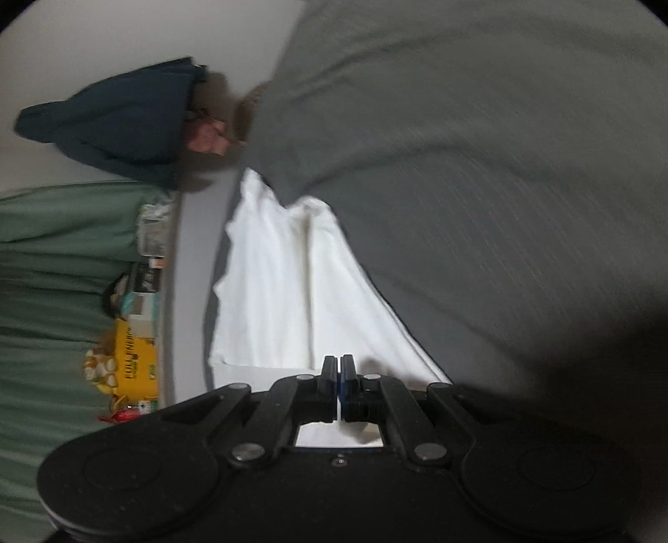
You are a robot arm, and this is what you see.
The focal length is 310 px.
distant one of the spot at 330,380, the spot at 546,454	The spot at 330,380.
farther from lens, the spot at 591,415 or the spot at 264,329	The spot at 264,329.
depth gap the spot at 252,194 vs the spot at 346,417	10 inches.
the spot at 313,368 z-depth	9 inches.
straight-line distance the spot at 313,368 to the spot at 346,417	5 inches.
